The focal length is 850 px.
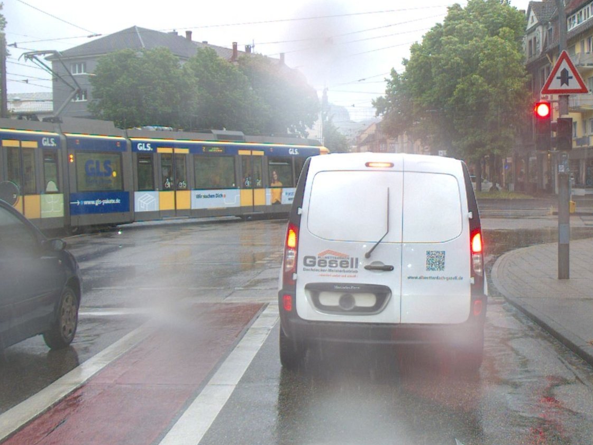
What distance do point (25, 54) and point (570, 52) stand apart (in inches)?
742

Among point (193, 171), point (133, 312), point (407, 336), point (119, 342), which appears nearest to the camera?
point (407, 336)

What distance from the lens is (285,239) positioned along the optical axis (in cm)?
691

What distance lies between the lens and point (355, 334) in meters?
6.77

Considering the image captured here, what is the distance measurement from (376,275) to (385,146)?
99 centimetres

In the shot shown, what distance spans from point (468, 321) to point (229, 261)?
195 cm

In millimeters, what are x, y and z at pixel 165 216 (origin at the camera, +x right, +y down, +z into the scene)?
(-4585, -201, 30769)

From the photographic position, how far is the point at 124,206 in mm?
29205

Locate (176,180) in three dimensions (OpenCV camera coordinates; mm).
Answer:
(-4331, -1481, 31635)

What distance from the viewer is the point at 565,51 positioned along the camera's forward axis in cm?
1428

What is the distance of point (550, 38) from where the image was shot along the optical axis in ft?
37.9

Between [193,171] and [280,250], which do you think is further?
[193,171]

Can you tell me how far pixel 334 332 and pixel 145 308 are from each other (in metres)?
4.58

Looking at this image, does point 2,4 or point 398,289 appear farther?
point 2,4

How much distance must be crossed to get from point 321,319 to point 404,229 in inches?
37.2

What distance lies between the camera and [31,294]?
7.25 metres

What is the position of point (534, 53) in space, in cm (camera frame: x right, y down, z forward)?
(331, -225, 1160)

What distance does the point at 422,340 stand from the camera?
6.77 meters

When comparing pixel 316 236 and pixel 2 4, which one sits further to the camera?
pixel 2 4

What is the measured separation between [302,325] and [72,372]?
2734mm

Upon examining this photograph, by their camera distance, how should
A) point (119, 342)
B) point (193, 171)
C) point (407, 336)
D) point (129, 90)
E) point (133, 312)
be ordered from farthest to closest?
point (129, 90), point (193, 171), point (133, 312), point (119, 342), point (407, 336)

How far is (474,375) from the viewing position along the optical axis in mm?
6731

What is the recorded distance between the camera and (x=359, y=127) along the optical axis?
6.83 meters
